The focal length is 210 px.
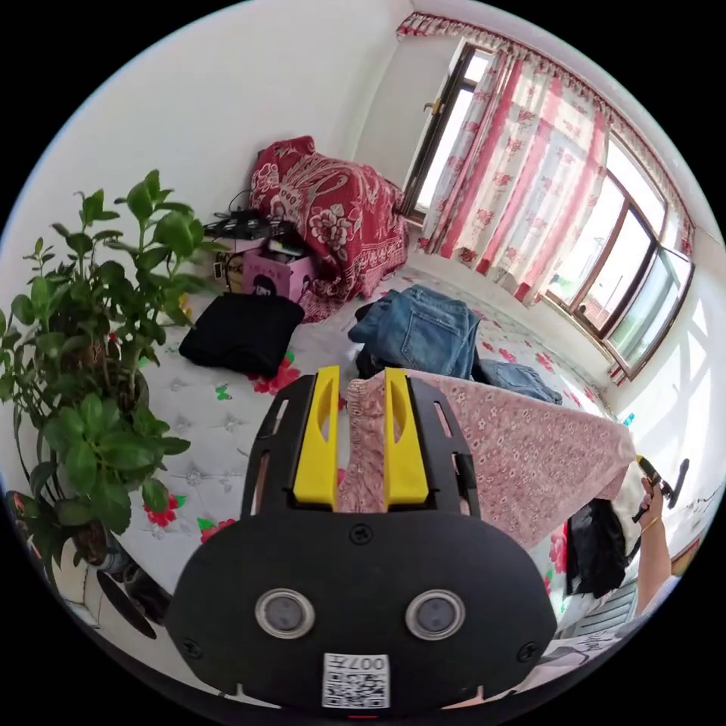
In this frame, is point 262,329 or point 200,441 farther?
point 262,329

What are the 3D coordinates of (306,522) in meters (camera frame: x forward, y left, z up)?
(0.047, 0.016, -0.042)

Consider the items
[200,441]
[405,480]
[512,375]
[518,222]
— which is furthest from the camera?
[518,222]

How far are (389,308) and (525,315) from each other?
1.641m

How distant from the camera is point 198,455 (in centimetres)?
31.8

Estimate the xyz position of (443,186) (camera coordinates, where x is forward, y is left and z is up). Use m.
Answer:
(1.046, -0.521, 1.210)

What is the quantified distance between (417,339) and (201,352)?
1.701 feet

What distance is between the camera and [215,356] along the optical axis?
0.445 meters

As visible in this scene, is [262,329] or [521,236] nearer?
[262,329]

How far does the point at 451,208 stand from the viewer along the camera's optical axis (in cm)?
112.2

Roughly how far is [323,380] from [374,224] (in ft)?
3.318

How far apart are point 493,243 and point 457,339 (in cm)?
129.4

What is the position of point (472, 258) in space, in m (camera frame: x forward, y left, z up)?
(1.298, -0.770, 0.794)

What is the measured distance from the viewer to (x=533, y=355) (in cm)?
126.2

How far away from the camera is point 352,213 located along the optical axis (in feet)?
1.970

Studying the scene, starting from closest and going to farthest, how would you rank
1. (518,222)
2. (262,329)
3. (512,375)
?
(262,329), (512,375), (518,222)

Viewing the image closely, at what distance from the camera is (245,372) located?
48.8 cm

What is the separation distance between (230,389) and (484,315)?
1580 millimetres

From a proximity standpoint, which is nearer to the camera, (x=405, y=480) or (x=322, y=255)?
(x=405, y=480)

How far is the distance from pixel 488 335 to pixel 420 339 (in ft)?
3.254

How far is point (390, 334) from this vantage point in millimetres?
437

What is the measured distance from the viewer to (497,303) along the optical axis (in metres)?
1.494

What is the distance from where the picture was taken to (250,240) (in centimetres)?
48.6
